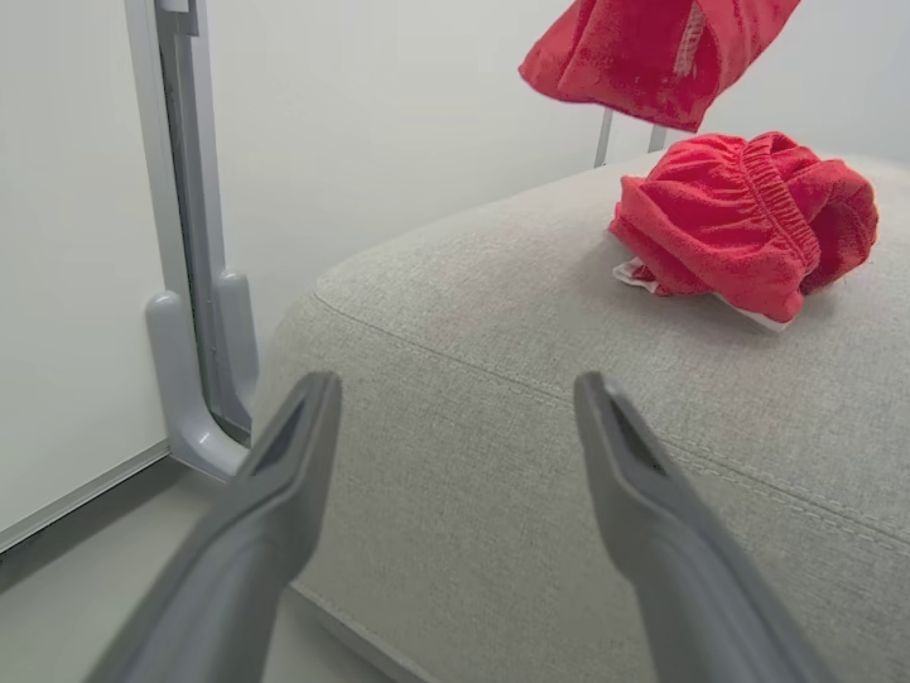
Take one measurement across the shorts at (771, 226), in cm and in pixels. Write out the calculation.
Physical size ≈ 13.6 cm
Endpoints: (622, 189), (869, 251)
Size in pixels = sqrt((869 - 622)^2 + (251 - 189)^2) = 255 px
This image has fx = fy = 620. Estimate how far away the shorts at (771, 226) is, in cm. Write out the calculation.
Distance = focal length * physical size / size in pixels = 620 * 13.6 / 255 = 33.1 cm
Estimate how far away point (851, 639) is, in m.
0.24
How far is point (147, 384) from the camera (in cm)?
61.9
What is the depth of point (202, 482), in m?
0.72
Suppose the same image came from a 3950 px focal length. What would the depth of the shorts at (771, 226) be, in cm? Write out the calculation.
Distance = focal length * physical size / size in pixels = 3950 * 13.6 / 255 = 210.7 cm
